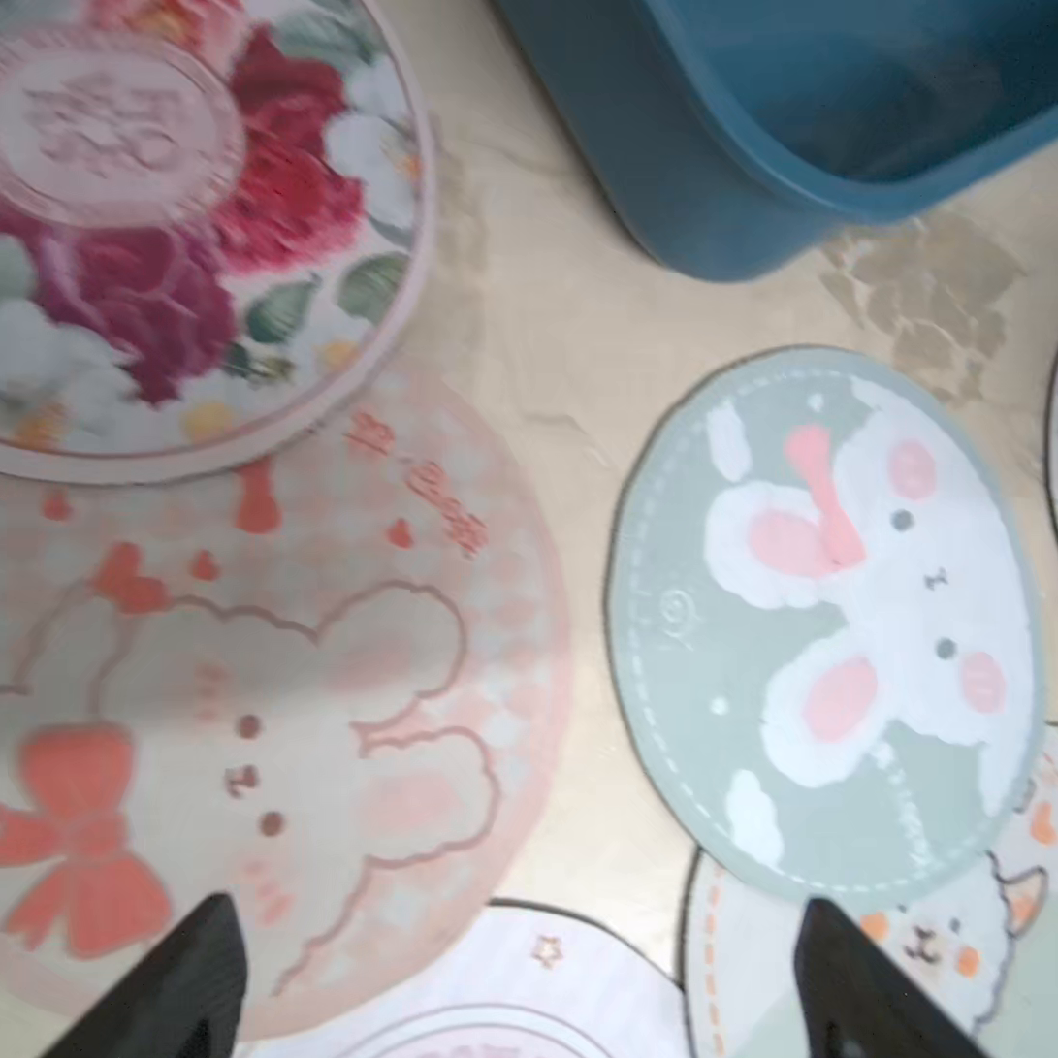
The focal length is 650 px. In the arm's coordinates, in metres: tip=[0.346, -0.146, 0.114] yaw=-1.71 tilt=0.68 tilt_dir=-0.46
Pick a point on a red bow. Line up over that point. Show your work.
Red bow: pixel (103, 886)
Spot straight below the gripper: (462, 817)
Gap right in the image ≈ -0.087 m
Gap up in the image ≈ -0.011 m
Image right, in the arm's axes = (cos(yaw), sin(yaw)) = (cos(-1.71), sin(-1.71)) = (-0.139, -0.990)
Image up, in the arm's axes = (-sin(yaw), cos(yaw)) = (0.990, -0.139)
Move = gap right · image right + gap up · image up = -0.087 · (-0.139, -0.990) + (-0.011) · (0.990, -0.139) = (0.001, 0.088) m
New position = tip + move = (0.346, -0.146) + (0.001, 0.088) = (0.347, -0.058) m
Distance to move = √(0.001² + 0.088²) = 0.088 m
Lined up already (within 0.02 m)? 0.088 ≥ 0.02, so no
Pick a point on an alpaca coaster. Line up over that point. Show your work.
Alpaca coaster: pixel (1008, 943)
Spot straight below the gripper: (462, 817)
Gap right in the image ≈ 0.199 m
Gap up in the image ≈ -0.050 m
Image right, in the arm's axes = (cos(yaw), sin(yaw)) = (cos(-1.71), sin(-1.71)) = (-0.139, -0.990)
Image up, in the arm's axes = (-sin(yaw), cos(yaw)) = (0.990, -0.139)
Move = gap right · image right + gap up · image up = 0.199 · (-0.139, -0.990) + (-0.050) · (0.990, -0.139) = (-0.077, -0.190) m
New position = tip + move = (0.346, -0.146) + (-0.077, -0.190) = (0.269, -0.336) m
Distance to move = √((-0.077)² + (-0.190)²) = 0.205 m
Lined up already (within 0.02 m)? 0.205 ≥ 0.02, so no
